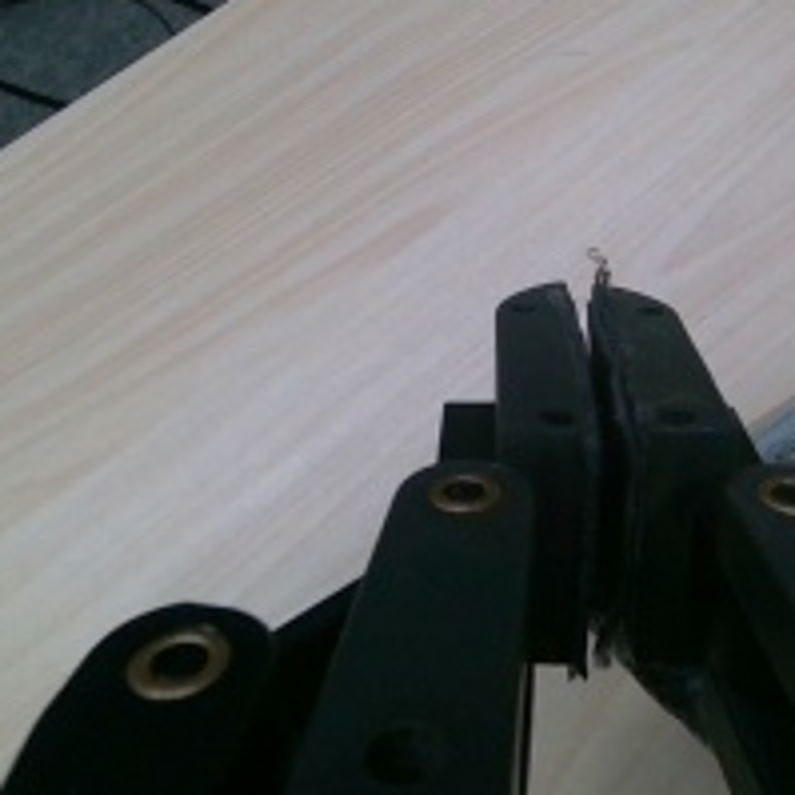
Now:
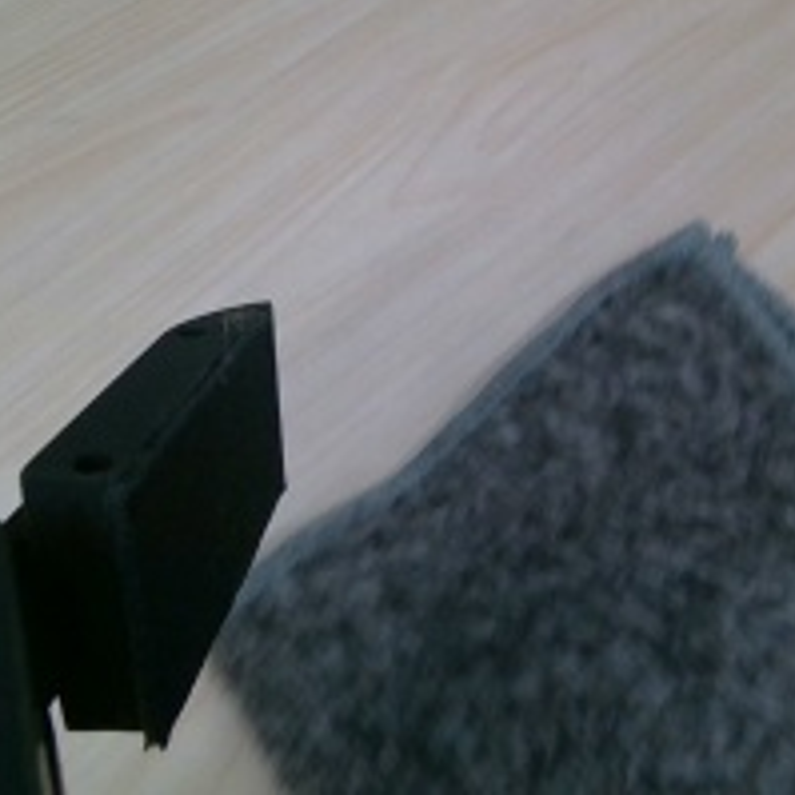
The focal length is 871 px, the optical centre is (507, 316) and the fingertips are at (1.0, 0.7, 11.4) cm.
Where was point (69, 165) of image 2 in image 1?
[587, 86]
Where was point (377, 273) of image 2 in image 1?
out of view
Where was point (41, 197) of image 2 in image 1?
[569, 111]
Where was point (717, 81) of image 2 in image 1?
out of view
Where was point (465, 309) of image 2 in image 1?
out of view
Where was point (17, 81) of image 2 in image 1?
[533, 23]
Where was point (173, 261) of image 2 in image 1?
[685, 158]
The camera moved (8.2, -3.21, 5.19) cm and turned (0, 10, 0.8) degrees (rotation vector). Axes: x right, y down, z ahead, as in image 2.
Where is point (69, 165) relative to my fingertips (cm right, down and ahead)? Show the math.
In image 1: (587, 86)
Lens distortion: small
Corrected for the turn = (587, 86) rotated by (0, -10, -0.8) degrees = (431, 86)
Parallax in x = 431 − 69 = 362 px
Pixels from centre = 431 − 507 = -76 px
Depth = (focal length × move right − pixels from centre × move ahead) / parallax = (871 × 8.2 − (-76) × 5.19) / 362 = (7142.2 − (-394.44)) / 362 = 7536.64 / 362 = 20.8 cm
Right of the camera = (x − centre x) × depth / focal length = (69 − 507) × 20.8 / 871 = -10.5 cm
Down from the camera = (y − centre y) × depth / focal length = (165 − 316) × 20.8 / 871 = -3.6 cm
Offset = (right, down, depth) − fingertips = (-10.5, -3.6, 20.8) − (1.0, 0.7, 11.4) = (-11.5, -4.3, 9.4) cm
Would the fingertips close on that exact spot? no
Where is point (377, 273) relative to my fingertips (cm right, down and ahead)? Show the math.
In image 1: out of view, so can't triangulate
Depth ≈ 19.8 cm
Right of the camera = (x − centre x) × depth / focal length = (377 − 507) × 19.8 / 871 = -3.0 cm
Down from the camera = (y − centre y) × depth / focal length = (273 − 316) × 19.8 / 871 = -1.0 cm
Offset = (right, down, depth) − fingertips = (-3.0, -1.0, 19.8) − (1.0, 0.7, 11.4) = (-4.0, -1.7, 8.4) cm
Would the fingertips close on that exact spot? no
